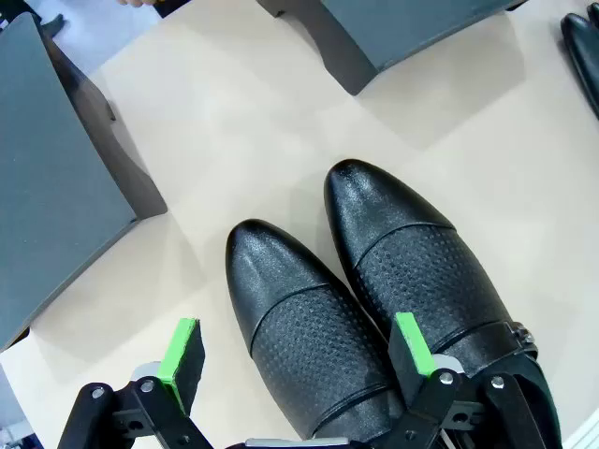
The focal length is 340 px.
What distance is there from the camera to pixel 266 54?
281 millimetres

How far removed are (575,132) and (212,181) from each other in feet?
1.128

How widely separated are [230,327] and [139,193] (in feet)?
0.412

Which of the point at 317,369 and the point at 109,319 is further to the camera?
the point at 109,319

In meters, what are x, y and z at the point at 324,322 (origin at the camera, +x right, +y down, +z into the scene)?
(0.015, 0.054, 0.194)

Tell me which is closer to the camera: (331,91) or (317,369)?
(317,369)

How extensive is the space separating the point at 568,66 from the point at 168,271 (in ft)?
1.470

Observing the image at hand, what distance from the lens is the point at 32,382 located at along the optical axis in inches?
10.63

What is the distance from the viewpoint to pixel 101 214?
20.7cm

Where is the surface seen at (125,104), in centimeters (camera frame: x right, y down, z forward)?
(-17.2, -12.5, 29.2)

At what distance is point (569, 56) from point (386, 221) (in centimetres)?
30.8

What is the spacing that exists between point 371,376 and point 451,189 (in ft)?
0.523

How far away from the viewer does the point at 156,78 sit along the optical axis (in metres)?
0.292

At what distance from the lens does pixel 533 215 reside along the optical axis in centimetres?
23.8

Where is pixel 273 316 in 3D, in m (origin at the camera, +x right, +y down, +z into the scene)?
(-0.016, 0.054, 0.206)

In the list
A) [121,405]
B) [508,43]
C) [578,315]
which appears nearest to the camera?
[121,405]

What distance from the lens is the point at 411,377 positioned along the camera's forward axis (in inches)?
4.22

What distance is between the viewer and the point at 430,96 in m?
0.260

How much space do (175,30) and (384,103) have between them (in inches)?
9.04

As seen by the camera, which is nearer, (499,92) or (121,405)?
(121,405)

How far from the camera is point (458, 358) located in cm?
15.6

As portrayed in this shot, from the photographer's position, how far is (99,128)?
0.234 meters

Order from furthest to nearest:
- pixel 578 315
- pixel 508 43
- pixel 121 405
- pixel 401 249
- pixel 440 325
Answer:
1. pixel 508 43
2. pixel 578 315
3. pixel 401 249
4. pixel 440 325
5. pixel 121 405
